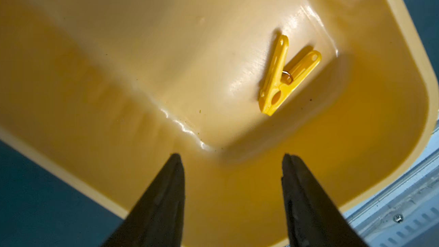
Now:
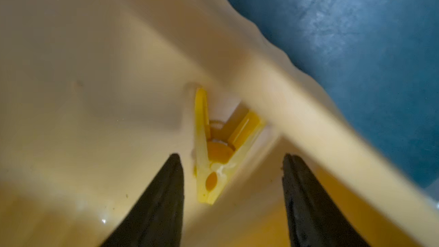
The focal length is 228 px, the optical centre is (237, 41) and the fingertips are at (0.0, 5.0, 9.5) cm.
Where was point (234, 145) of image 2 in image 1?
[292, 76]
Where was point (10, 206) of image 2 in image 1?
[124, 105]
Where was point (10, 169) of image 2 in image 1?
[123, 78]
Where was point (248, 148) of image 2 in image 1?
[304, 75]
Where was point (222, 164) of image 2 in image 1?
[287, 85]
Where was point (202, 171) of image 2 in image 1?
[269, 92]
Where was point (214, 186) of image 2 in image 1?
[277, 100]
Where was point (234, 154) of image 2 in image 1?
[293, 80]
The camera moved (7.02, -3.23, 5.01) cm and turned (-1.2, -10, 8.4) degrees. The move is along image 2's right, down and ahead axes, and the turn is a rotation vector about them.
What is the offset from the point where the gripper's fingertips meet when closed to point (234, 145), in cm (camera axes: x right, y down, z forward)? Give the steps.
Same point in image 1: (292, 76)
Lens distortion: small
Corrected for the turn = (292, 76) rotated by (1.2, 10, -8.4) degrees = (341, 61)
Parallax in x = 341 - 234 = 107 px
Pixels from centre = 341 - 237 = 104 px
Depth = (focal length * move right - pixels from centre * move ahead) / parallax = (228 * 7.02 - 104 * 5.01) / 107 = (1600.56 - 521.04) / 107 = 1079.52 / 107 = 10.1 cm
Right of the camera: about -0.1 cm
Down from the camera: about 4.3 cm
Offset = (right, down, depth) - fingertips = (-0.1, 4.3, 10.1) - (0.0, 5.0, 9.5) = (-0.1, -0.7, 0.6) cm
Between the fingers? maybe
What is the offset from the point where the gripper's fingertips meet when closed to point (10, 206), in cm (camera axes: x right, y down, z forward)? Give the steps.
Same point in image 1: (124, 105)
Lens distortion: small
Corrected for the turn = (124, 105) rotated by (1.2, 10, -8.4) degrees = (180, 108)
Parallax in x = 180 - 10 = 170 px
Pixels from centre = 180 - 237 = -57 px
Depth = (focal length * move right - pixels from centre * move ahead) / parallax = (228 * 7.02 - (-57) * 5.01) / 170 = (1600.56 - (-285.57)) / 170 = 1886.13 / 170 = 11.1 cm
Right of the camera: about -11.1 cm
Down from the camera: about 7.5 cm
Offset = (right, down, depth) - fingertips = (-11.1, 7.5, 11.1) - (0.0, 5.0, 9.5) = (-11.1, 2.5, 1.6) cm
Between the fingers? no
